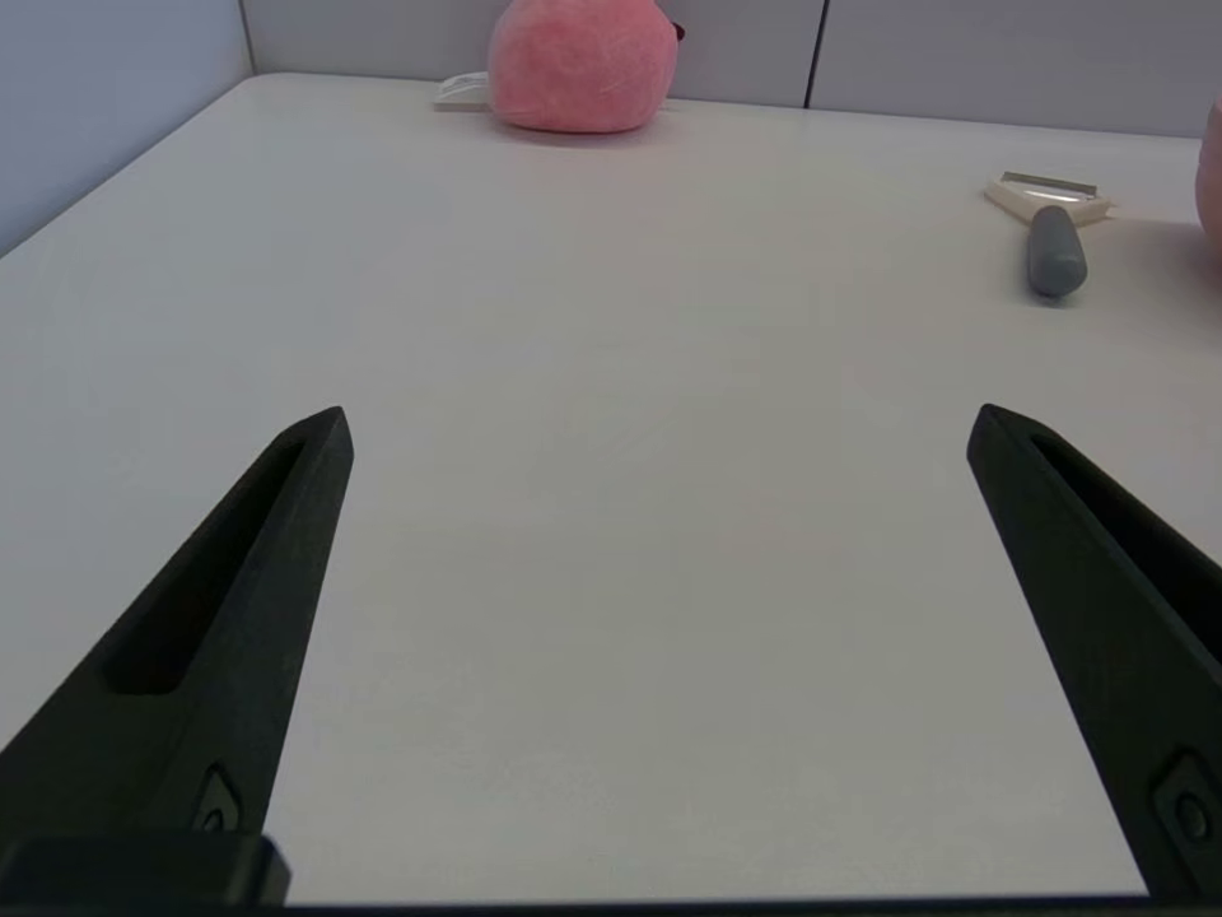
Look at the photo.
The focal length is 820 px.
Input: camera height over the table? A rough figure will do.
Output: 182 mm
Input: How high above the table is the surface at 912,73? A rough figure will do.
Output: 26 mm
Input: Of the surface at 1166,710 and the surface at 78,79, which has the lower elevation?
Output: the surface at 78,79
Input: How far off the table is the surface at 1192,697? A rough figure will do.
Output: 118 mm
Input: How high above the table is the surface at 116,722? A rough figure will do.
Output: 118 mm
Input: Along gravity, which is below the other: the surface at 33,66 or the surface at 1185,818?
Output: the surface at 33,66
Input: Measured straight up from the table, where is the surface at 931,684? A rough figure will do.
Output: 0 mm
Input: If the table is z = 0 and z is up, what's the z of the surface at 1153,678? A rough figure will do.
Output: 115 mm
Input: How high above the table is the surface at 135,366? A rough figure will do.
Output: 0 mm
